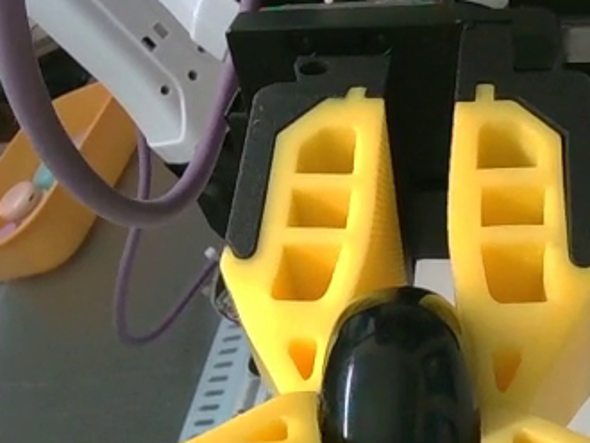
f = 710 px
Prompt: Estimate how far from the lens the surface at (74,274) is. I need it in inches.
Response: 28.8 in

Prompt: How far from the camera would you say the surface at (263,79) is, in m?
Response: 0.156 m

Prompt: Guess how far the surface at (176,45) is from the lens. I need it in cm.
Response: 39.3 cm

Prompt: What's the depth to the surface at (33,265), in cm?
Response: 74.6 cm

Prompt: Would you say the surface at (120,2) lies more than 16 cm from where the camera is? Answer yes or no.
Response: yes

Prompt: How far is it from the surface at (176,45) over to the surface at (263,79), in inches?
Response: 9.9 in

